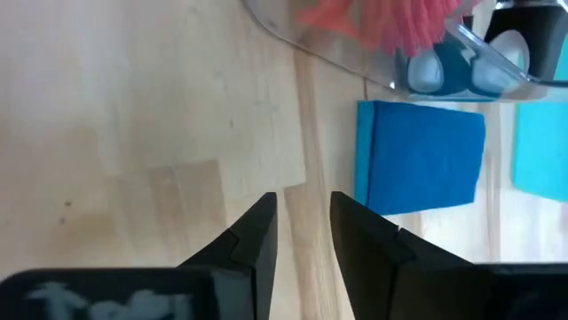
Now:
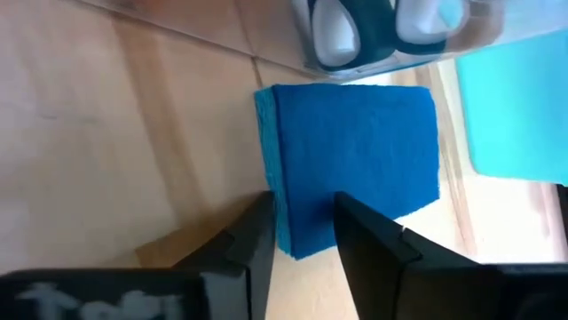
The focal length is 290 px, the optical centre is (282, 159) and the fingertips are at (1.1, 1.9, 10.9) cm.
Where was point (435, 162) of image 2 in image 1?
[476, 173]
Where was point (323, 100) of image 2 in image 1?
[407, 113]
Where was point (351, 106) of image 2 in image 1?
[426, 123]
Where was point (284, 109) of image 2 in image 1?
[381, 116]
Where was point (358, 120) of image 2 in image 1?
[428, 131]
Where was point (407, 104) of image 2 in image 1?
[467, 125]
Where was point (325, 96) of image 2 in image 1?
[408, 111]
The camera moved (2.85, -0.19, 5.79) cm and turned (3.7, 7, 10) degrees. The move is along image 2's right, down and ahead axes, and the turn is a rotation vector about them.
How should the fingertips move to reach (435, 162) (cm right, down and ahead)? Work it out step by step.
Match in image 1: (476, 173)
Lens distortion: small
Corrected for the turn = (476, 173) rotated by (-3.7, -7, -10) degrees = (430, 161)
Disparity in x = 430 − 435 = -5 px, too small to triangulate
Depth by eye ≈ 15.1 cm
Right of the camera = (x − centre x) × depth ÷ focal length = (435 − 282) × 15.1 ÷ 290 = 8.0 cm
Down from the camera = (y − centre y) × depth ÷ focal length = (162 − 159) × 15.1 ÷ 290 = 0.2 cm
Offset = (right, down, depth) − fingertips = (8.0, 0.2, 15.1) − (1.1, 1.9, 10.9) = (6.9, -1.7, 4.2) cm
Would closing now pinch that exact spot? no
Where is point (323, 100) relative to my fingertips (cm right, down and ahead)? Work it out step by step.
Match in image 1: (407, 113)
Lens distortion: small
Corrected for the turn = (407, 113) rotated by (-3.7, -7, -10) degrees = (358, 117)
Disparity in x = 358 − 323 = 35 px
Pixels from centre = 358 − 282 = 76 px
Depth = (focal length × move right − pixels from centre × move ahead) ÷ disparity = (290 × 2.85 − 76 × 5.79) ÷ 35 = (826.5 − 440.04) ÷ 35 = 386.46 ÷ 35 = 11.0 cm
Right of the camera = (x − centre x) × depth ÷ focal length = (323 − 282) × 11.0 ÷ 290 = 1.6 cm
Down from the camera = (y − centre y) × depth ÷ focal length = (100 − 159) × 11.0 ÷ 290 = -2.2 cm
Offset = (right, down, depth) − fingertips = (1.6, -2.2, 11.0) − (1.1, 1.9, 10.9) = (0.5, -4.1, 0.1) cm
Would closing now pinch that exact spot? no
